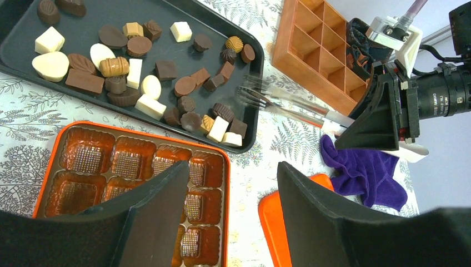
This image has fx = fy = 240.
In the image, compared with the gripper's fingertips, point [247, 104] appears higher.
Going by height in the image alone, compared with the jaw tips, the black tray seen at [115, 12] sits higher.
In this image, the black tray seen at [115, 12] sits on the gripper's left.
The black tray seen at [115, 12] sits 34 centimeters from the camera.
